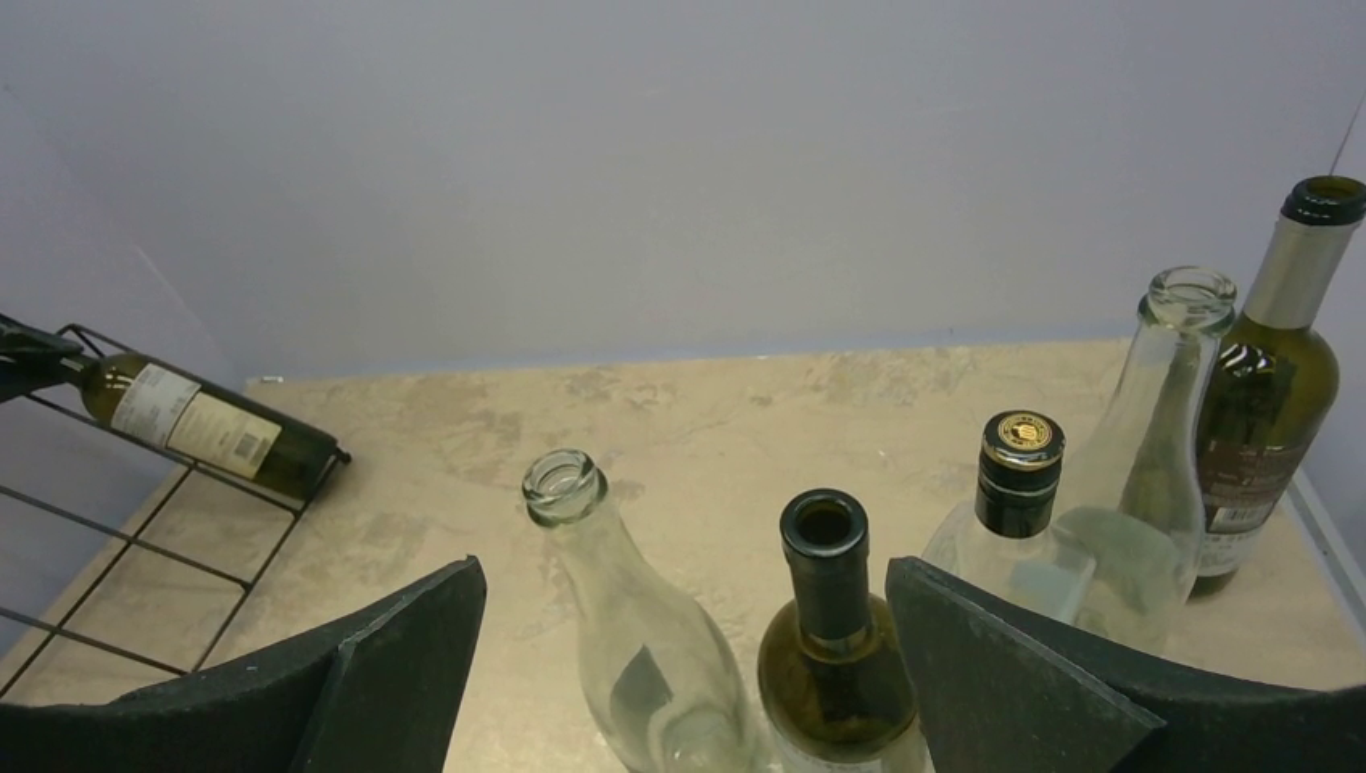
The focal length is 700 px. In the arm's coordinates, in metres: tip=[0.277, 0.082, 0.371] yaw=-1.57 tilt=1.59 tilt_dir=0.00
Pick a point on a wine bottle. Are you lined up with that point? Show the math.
Wine bottle: at (1273, 379)
Spot straight below the gripper: below the image
Gap right in the image ≈ 0.273 m
Gap up in the image ≈ 0.182 m
Image right, in the arm's axes = (cos(yaw), sin(yaw)) = (cos(-1.57), sin(-1.57)) = (0.001, -1.000)
Image up, in the arm's axes = (-sin(yaw), cos(yaw)) = (1.000, 0.001)
Move = gap right * image right + gap up * image up = 0.273 * (0.001, -1.000) + 0.182 * (1.000, 0.001) = (0.182, -0.273) m
New position = tip + move = (0.277, 0.082) + (0.182, -0.273) = (0.459, -0.191) m
Distance to move = sqrt(0.182^2 + (-0.273)^2) = 0.328 m
Lined up (within 0.02 m)? 0.328 >= 0.02, so no
